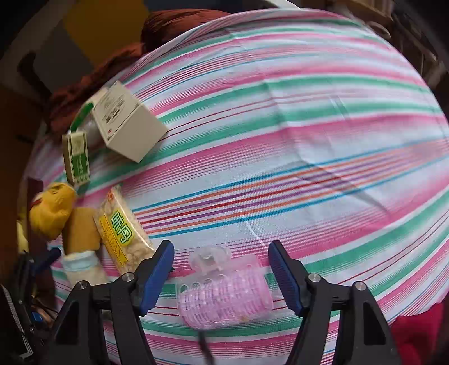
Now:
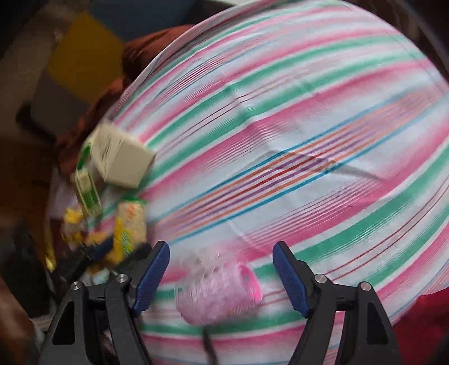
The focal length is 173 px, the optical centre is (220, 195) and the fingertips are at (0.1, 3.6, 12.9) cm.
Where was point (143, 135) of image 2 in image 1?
[158, 107]
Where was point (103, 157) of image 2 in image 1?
[109, 120]
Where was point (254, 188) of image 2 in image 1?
[279, 193]
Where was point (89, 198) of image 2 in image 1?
[77, 164]
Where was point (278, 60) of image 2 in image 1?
[319, 74]
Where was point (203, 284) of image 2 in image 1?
[217, 287]
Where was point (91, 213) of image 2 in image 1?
[76, 181]
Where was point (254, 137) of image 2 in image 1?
[286, 142]
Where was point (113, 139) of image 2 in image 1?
[126, 102]
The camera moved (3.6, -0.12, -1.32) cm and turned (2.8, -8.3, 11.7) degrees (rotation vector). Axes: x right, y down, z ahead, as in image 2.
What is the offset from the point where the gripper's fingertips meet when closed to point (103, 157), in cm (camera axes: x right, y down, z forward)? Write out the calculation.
Same point in image 1: (109, 120)
Lens distortion: large, but it mostly cancels out here
Corrected for the turn = (109, 120) rotated by (-2.8, 8.3, -11.7) degrees = (132, 155)
Shift in x = 132 - 103 = 29 px
Pixels from centre = 132 - 220 = -88 px
Depth = (focal length * move right - pixels from centre * move ahead) / shift = (173 * 3.6 - (-88) * (-1.32)) / 29 = (622.8 - 116.16) / 29 = 506.64 / 29 = 17.5 cm
Right of the camera: about -14.5 cm
Down from the camera: about -4.8 cm
Offset = (right, down, depth) - fingertips = (-14.5, -4.8, 17.5) - (0.1, 3.6, 12.9) = (-14.6, -8.4, 4.6) cm
If I closed now, would that point be between the fingertips? no
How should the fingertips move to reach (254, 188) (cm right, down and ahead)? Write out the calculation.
Same point in image 1: (279, 193)
Lens distortion: small
Corrected for the turn = (279, 193) rotated by (-2.8, 8.3, -11.7) degrees = (307, 186)
Shift in x = 307 - 254 = 53 px
Pixels from centre = 307 - 220 = 87 px
Depth = (focal length * move right - pixels from centre * move ahead) / shift = (173 * 3.6 - 87 * (-1.32)) / 53 = (622.8 - (-114.84)) / 53 = 737.64 / 53 = 13.9 cm
Right of the camera = (x - centre x) * depth / focal length = (254 - 220) * 13.9 / 173 = 2.7 cm
Down from the camera = (y - centre y) * depth / focal length = (188 - 195) * 13.9 / 173 = -0.6 cm
Offset = (right, down, depth) - fingertips = (2.7, -0.6, 13.9) - (0.1, 3.6, 12.9) = (2.6, -4.2, 1.0) cm
If I closed now, would that point be between the fingertips? no
